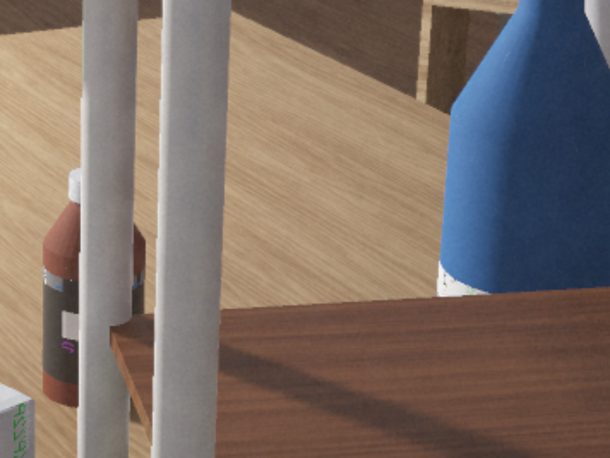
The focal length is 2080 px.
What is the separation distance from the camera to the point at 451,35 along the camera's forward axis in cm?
238.0

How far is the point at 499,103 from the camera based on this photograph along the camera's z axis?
38.19 inches

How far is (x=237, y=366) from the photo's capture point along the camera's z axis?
80.4 centimetres

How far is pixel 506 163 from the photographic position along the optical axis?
968mm

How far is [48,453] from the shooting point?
3.793 ft

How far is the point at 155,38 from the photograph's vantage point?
6.420 ft
